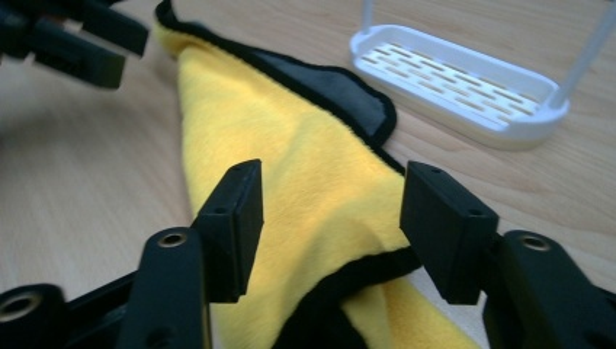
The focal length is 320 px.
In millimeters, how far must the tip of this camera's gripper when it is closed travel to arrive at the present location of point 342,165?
67

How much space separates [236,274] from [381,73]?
0.23 m

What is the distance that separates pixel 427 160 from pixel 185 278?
188mm

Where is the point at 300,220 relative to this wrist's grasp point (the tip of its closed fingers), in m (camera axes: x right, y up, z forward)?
(-0.013, -0.017, 0.052)

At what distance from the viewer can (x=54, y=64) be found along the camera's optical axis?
0.17m

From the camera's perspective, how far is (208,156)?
195mm

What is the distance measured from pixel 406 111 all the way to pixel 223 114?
137 millimetres

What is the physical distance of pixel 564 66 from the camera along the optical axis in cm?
27.6

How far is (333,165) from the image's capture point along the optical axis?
178 millimetres

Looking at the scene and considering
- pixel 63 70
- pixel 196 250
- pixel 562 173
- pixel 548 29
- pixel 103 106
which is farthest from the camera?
pixel 548 29

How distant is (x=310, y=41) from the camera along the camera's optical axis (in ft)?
1.08

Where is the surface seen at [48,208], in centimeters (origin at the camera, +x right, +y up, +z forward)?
(-16.5, -2.2, 20.0)

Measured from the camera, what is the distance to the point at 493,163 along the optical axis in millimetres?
205

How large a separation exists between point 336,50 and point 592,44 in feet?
0.65

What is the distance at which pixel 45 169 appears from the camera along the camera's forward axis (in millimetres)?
224

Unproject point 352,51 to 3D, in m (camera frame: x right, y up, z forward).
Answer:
(0.038, 0.103, 0.265)

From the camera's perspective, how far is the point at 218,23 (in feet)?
1.21

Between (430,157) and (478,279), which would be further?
(430,157)

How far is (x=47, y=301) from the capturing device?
0.170 feet

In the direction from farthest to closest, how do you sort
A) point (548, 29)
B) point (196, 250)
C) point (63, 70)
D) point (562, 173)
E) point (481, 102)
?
point (548, 29)
point (481, 102)
point (562, 173)
point (63, 70)
point (196, 250)

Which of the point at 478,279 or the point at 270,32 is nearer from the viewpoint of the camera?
the point at 478,279

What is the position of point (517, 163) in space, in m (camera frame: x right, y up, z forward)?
(0.137, 0.007, 0.204)

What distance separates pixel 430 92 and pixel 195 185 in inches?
7.18

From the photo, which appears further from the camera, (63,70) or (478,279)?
(63,70)

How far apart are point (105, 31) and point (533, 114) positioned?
287 millimetres

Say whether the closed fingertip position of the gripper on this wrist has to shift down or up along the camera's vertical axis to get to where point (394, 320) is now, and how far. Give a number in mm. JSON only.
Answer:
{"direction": "down", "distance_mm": 54}

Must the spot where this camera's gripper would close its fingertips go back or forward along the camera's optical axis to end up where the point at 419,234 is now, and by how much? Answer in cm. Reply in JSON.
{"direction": "back", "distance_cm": 2.9}
